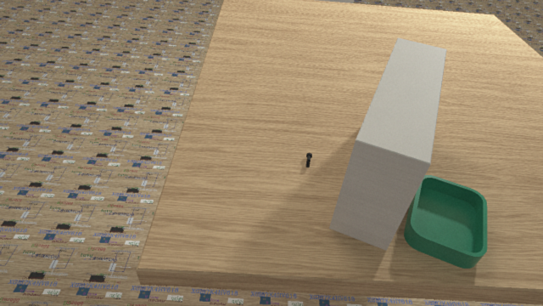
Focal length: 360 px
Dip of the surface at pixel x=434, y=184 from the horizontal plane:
89 deg
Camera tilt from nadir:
48 deg
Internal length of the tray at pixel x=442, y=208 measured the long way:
9 cm
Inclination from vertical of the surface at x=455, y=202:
89 deg
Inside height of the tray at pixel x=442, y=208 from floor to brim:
2 cm
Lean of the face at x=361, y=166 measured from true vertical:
0 deg
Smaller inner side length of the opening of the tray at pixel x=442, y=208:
7 cm
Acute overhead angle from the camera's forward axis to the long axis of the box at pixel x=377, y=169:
20 deg
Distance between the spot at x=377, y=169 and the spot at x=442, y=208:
16 cm
